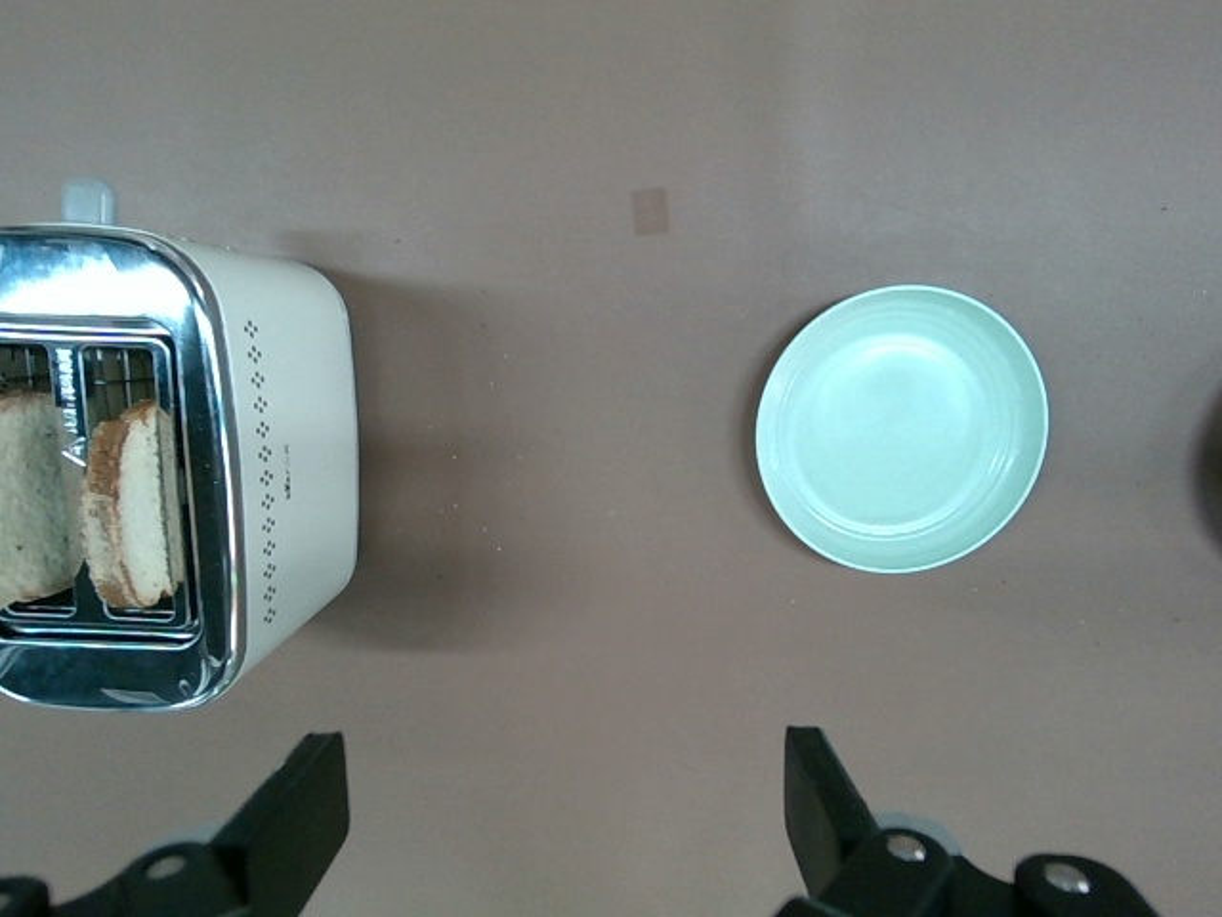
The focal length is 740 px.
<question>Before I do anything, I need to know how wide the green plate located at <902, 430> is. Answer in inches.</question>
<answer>7.9 in</answer>
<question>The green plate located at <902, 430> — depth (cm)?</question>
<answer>52.1 cm</answer>
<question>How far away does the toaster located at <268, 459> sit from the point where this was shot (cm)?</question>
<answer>39.9 cm</answer>
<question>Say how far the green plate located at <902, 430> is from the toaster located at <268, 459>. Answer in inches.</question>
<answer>16.1 in</answer>
